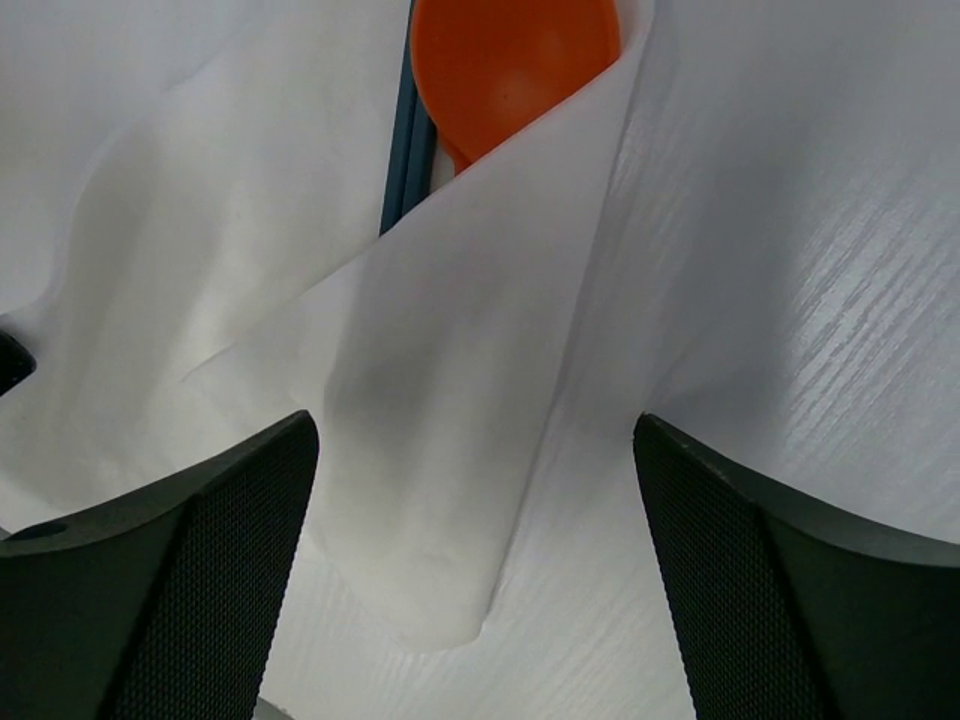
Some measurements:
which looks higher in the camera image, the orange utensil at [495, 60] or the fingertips the orange utensil at [495, 60]
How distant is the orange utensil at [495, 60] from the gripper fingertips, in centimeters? 8.5cm
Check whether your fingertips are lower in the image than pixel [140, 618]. no
